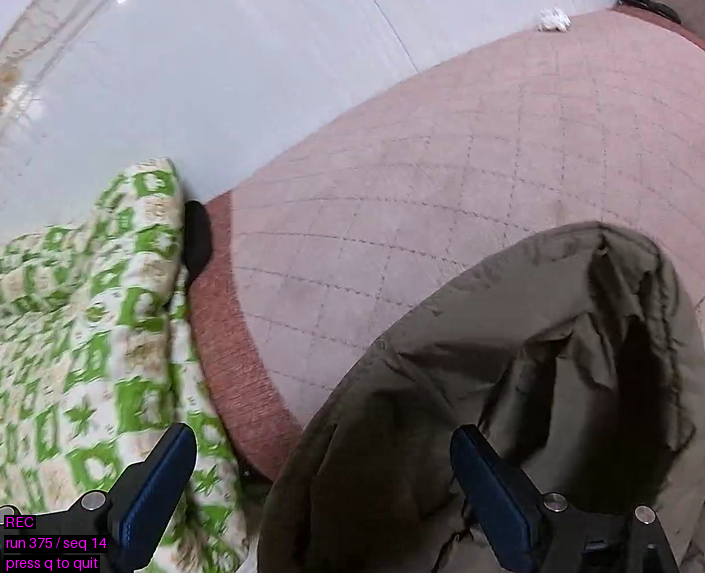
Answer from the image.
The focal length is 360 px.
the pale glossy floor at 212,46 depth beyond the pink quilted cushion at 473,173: 7.6 cm
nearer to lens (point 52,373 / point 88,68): point 52,373
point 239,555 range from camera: 18.1 cm
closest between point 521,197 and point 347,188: point 521,197
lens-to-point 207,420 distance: 22.6 cm
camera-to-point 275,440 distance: 24.0 cm
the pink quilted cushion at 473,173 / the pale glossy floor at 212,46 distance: 30.2 cm
